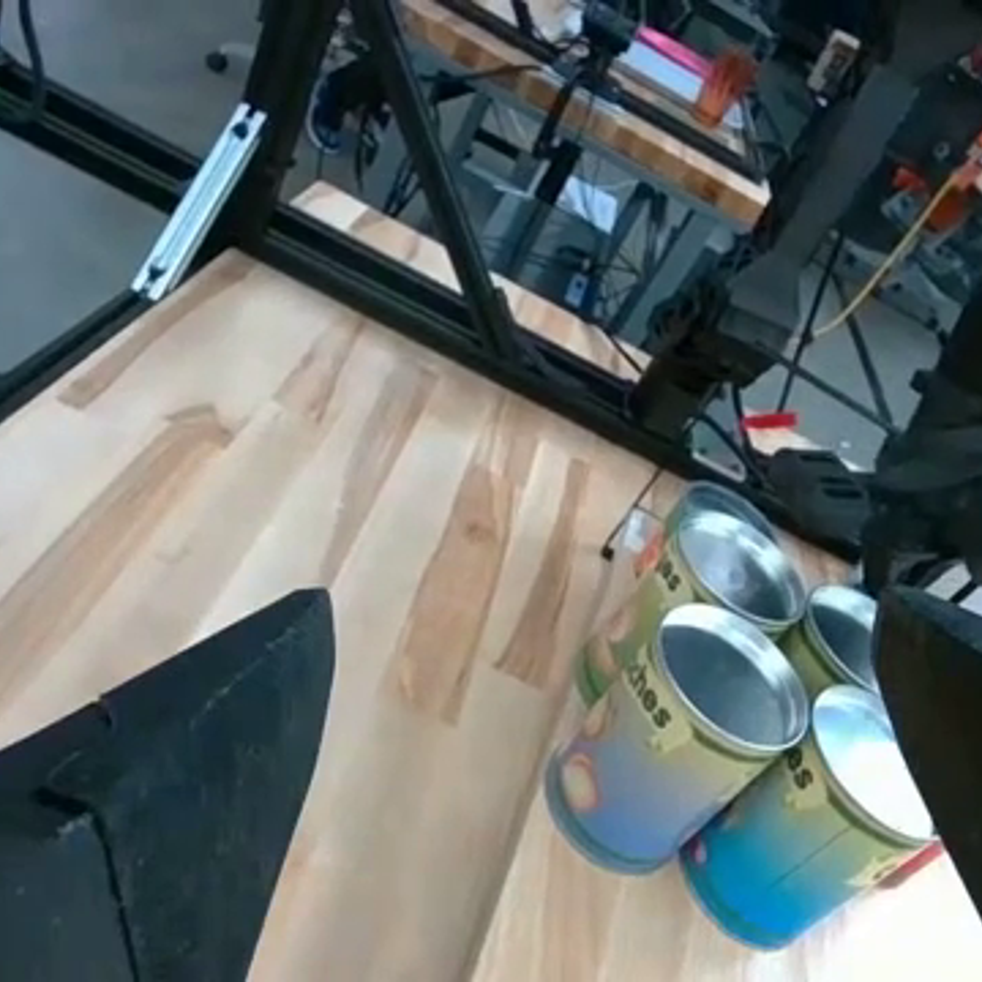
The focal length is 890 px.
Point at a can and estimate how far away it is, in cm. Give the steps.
Position in the image: (686, 732)
Edge pixels: (570, 840), (770, 639)
Size in pixels = sqrt((770 - 570)^2 + (840 - 639)^2) = 284 px
Actual size: about 11.6 cm
Distance = focal length * actual size / size in pixels = 890 * 11.6 / 284 = 36.4 cm
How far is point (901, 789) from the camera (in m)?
0.335
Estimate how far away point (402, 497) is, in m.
0.546
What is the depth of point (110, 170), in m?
0.654
